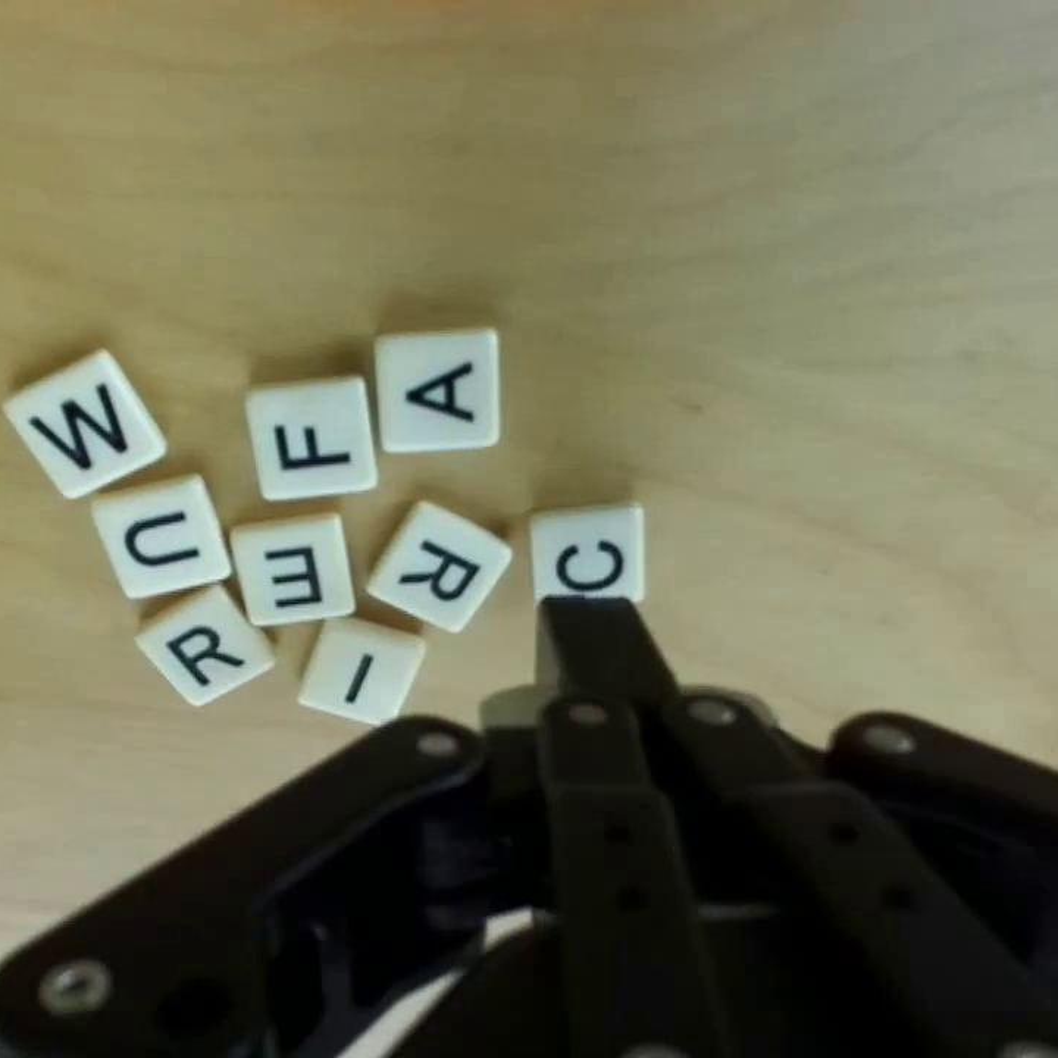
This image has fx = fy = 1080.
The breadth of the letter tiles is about 0.7 inches.
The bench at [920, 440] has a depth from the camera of 7.0 inches.
